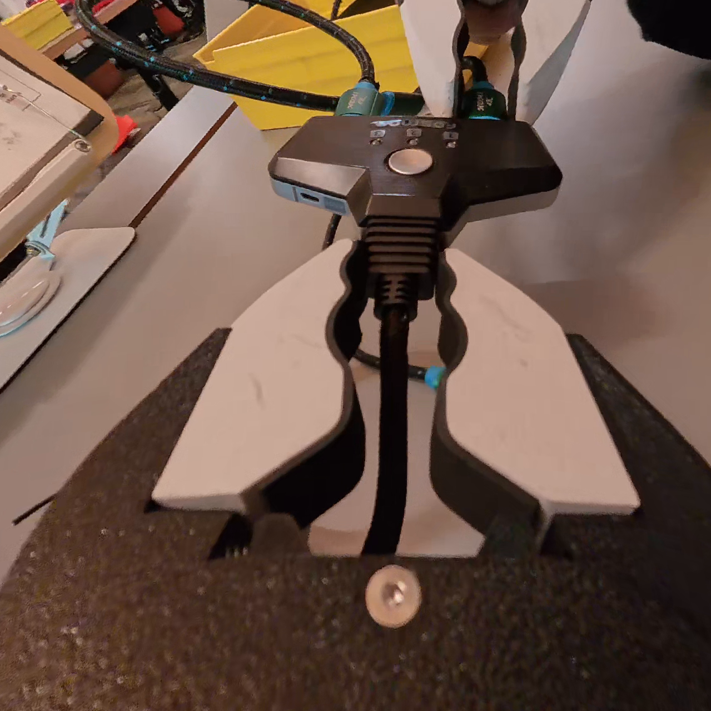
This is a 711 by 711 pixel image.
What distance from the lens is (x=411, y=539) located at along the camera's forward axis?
0.211m

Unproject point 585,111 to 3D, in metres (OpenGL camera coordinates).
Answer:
(0.182, 0.192, -0.313)

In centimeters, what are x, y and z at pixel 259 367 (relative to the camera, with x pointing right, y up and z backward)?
(-1.7, -0.2, -8.7)

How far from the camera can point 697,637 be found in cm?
5.1

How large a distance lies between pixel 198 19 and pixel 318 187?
5.835 m

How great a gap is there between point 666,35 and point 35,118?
0.505 m

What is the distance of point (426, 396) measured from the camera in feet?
0.804

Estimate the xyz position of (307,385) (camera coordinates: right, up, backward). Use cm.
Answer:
(-0.8, -0.5, -8.3)

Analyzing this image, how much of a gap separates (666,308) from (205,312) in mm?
318

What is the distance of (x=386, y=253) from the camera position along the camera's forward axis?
0.412 feet

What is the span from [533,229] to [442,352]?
8.19 inches

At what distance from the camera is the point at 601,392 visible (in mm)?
77

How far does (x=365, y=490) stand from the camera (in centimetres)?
23.4

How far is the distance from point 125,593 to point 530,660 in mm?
46

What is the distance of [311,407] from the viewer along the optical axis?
79 mm

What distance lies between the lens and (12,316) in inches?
18.82

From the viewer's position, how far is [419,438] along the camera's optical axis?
0.770 ft
